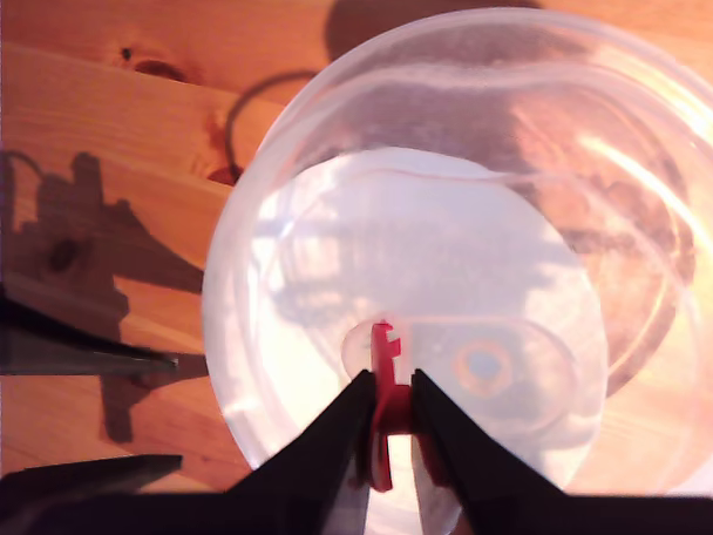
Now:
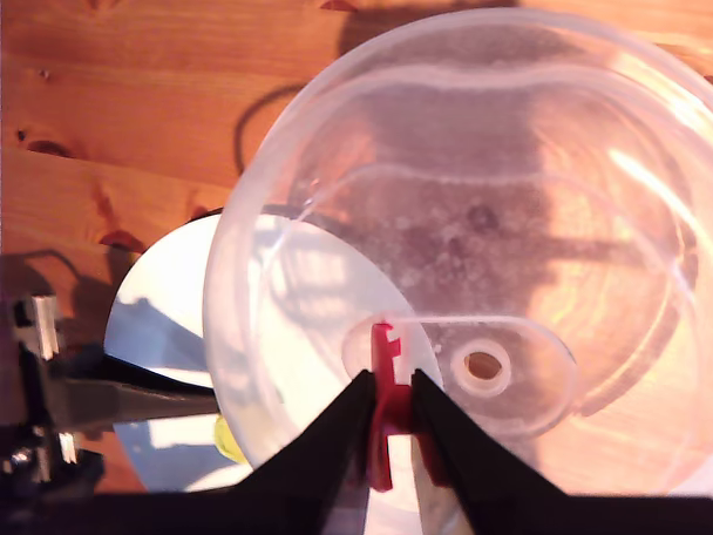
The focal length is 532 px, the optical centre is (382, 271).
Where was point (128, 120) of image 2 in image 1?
[254, 42]
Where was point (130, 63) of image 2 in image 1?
out of view
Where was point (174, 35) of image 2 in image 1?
out of view
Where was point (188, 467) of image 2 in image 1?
hidden
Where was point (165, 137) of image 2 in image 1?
[296, 64]
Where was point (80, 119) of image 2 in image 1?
[197, 38]
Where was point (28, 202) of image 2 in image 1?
[129, 128]
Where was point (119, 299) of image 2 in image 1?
hidden
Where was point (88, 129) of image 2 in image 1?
[206, 50]
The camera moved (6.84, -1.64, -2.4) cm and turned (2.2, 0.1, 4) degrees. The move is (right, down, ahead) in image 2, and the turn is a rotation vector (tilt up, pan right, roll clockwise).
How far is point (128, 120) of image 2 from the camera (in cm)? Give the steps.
Match in image 1: (254, 42)
Lens distortion: small
With the camera's turn undone = (254, 42) rotated by (-2.2, -0.1, -4) degrees = (240, 75)
Shift in x = 240 - 128 = 112 px
Pixels from centre = 240 - 382 = -142 px
Depth = (focal length * move right - pixels from centre * move ahead) / shift = (532 * 6.84 - (-142) * (-2.4)) / 112 = (3638.88 - 340.8) / 112 = 3298.08 / 112 = 29.4 cm
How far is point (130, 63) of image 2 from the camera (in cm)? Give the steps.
Match in image 1: out of view, so can't triangulate
Depth ~ 29.2 cm
